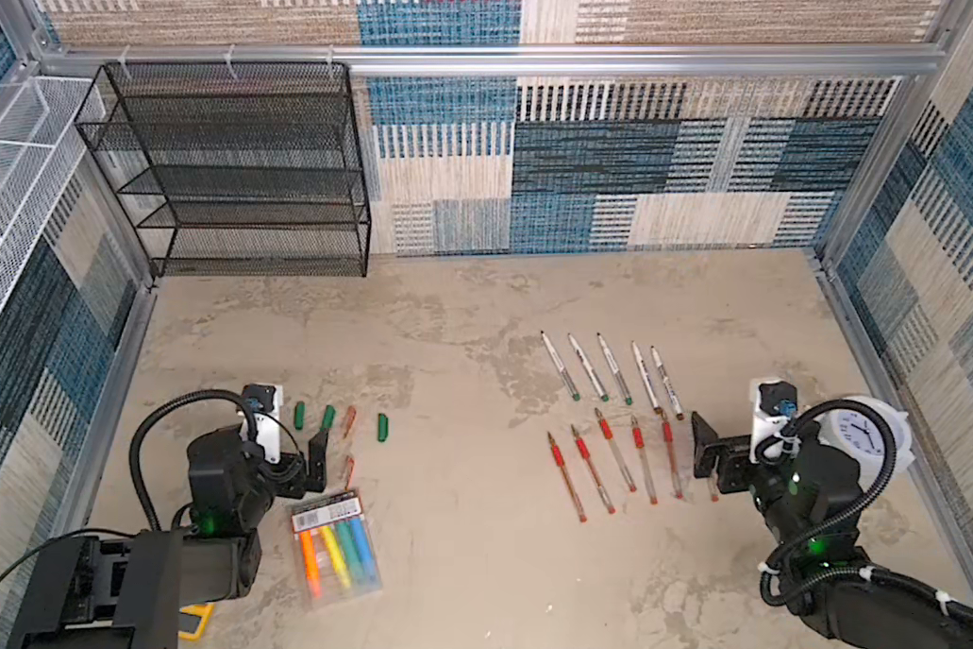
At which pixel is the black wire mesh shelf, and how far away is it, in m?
(268, 152), 1.103 m
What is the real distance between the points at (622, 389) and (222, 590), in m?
0.618
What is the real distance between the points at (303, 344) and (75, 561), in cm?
64.5
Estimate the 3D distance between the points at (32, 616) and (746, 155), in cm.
107.7
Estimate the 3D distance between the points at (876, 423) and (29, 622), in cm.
70.4
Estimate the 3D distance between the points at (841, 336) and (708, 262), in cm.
23.7
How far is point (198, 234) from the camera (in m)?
1.209
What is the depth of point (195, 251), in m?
1.234
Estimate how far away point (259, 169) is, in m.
1.115
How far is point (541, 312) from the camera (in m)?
1.159
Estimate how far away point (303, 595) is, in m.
0.864
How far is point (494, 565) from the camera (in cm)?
89.2
